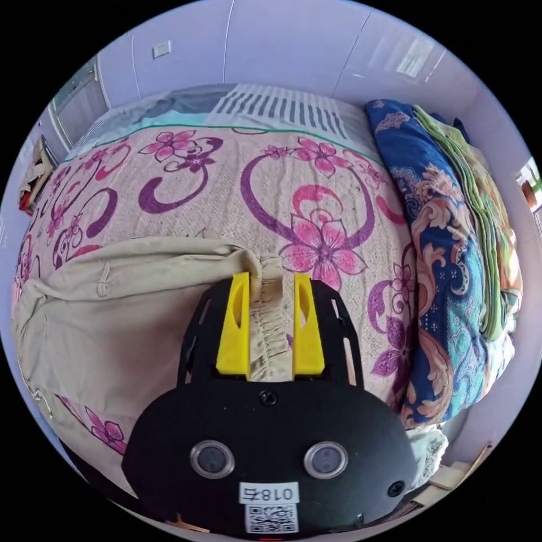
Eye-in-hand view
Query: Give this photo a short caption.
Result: Gripper holding beige clothing on a bed
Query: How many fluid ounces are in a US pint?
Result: There are 16 US fluid ounces in a US pint.
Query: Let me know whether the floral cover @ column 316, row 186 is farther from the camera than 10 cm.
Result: yes
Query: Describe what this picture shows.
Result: A black gripper with yellow fingers holds the gathered edge of a beige garment over a bed with a flowery cover, with folded blankets lying to the right.
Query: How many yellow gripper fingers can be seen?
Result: Two
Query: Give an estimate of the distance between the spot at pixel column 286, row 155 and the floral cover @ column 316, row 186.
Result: Around 8.5 cm.
